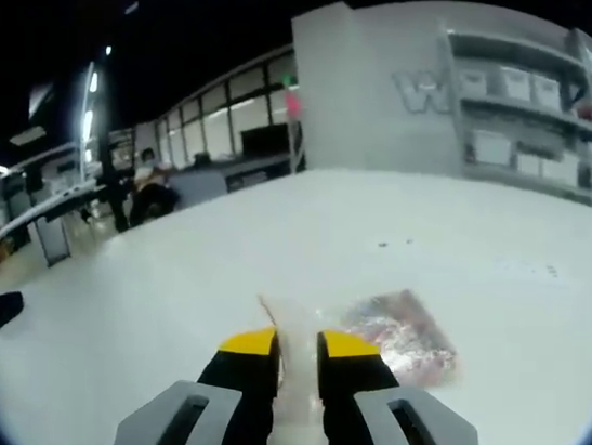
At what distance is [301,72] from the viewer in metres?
2.237

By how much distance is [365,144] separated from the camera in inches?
90.51

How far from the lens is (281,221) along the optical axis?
39.5cm

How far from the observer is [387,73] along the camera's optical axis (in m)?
1.924

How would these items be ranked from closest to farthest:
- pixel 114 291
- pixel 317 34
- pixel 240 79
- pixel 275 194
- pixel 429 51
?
pixel 114 291
pixel 275 194
pixel 429 51
pixel 317 34
pixel 240 79

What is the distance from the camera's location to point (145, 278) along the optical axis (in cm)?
23.6

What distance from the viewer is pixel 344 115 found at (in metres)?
2.268

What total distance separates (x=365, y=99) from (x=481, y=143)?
50.46 inches

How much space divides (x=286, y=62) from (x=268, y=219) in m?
3.536

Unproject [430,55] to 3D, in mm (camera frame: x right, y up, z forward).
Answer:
(1405, 1744, 1613)

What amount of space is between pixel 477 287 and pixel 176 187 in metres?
2.741

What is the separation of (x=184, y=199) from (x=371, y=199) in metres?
2.387

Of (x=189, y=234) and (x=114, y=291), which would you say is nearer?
(x=114, y=291)

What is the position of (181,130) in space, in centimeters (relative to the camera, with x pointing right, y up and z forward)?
(-266.4, 215.9, 457.7)

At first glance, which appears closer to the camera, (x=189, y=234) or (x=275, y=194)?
(x=189, y=234)

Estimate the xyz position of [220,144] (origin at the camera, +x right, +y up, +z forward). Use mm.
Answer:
(-1473, 1528, 4141)

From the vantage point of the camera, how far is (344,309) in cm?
17.4

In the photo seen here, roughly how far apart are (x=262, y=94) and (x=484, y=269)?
3.896m

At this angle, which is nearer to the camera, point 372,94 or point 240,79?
point 372,94

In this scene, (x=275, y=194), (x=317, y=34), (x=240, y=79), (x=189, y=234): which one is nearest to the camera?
(x=189, y=234)

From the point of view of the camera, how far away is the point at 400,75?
6.138 ft

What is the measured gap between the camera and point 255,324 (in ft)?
0.549

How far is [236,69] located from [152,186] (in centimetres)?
259.6
